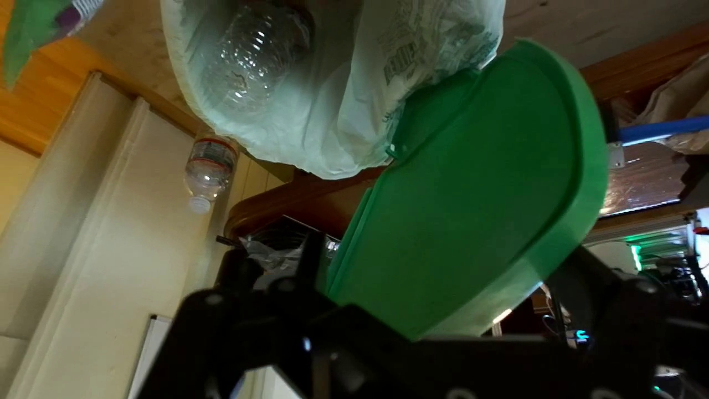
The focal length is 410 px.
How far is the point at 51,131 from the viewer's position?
2249 mm

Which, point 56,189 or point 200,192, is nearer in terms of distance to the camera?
point 200,192

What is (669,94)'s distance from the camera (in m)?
0.383

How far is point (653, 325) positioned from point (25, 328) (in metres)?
1.910

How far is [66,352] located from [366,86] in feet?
5.711

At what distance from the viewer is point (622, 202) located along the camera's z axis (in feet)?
1.973

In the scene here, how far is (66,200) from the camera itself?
1669mm

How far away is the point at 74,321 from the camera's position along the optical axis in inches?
61.78

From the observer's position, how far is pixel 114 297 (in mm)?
1717

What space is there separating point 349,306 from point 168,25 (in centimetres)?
28.5

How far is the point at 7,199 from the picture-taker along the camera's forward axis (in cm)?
219.5

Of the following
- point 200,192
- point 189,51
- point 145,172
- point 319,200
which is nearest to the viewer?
point 189,51

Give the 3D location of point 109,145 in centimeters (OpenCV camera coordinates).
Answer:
(-114.4, -25.8, 187.8)

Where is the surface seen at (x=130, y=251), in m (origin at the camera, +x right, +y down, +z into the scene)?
(-1.012, 0.223, 1.816)

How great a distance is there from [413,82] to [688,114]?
283 millimetres

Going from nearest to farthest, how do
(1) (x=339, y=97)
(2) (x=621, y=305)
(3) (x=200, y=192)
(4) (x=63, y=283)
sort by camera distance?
(2) (x=621, y=305)
(1) (x=339, y=97)
(3) (x=200, y=192)
(4) (x=63, y=283)

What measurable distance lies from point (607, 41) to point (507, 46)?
0.411 ft

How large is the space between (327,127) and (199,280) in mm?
692

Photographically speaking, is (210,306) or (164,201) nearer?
(210,306)

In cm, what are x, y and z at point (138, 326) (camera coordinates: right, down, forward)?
(-95.4, 54.6, 177.7)

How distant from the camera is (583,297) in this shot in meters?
0.133

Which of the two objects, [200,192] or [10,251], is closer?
[200,192]

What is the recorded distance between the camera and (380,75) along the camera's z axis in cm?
33.5
